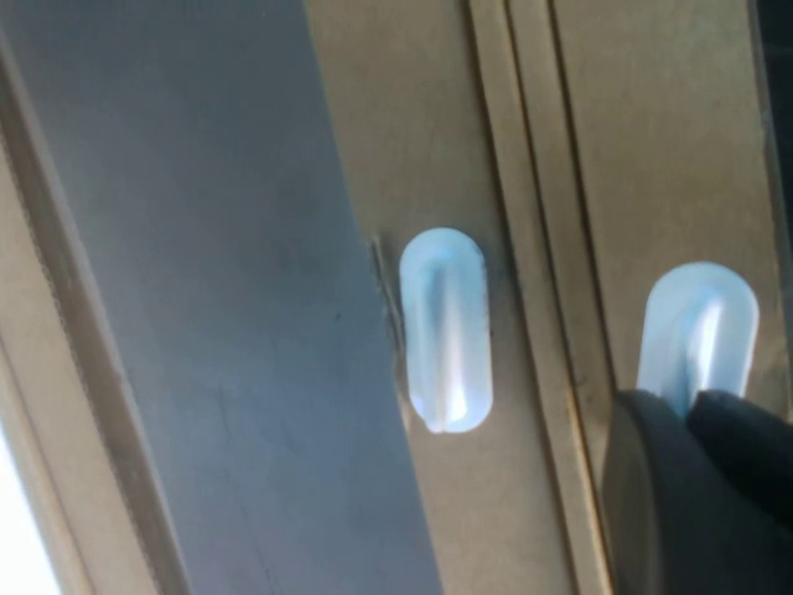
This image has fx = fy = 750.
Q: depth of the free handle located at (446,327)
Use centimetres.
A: 14.1 centimetres
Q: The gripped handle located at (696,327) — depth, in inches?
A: 4.7 inches
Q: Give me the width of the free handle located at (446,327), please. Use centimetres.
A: 1.6 centimetres
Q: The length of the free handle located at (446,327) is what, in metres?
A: 0.041 metres
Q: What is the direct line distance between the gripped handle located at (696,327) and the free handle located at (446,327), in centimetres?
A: 4.3 centimetres
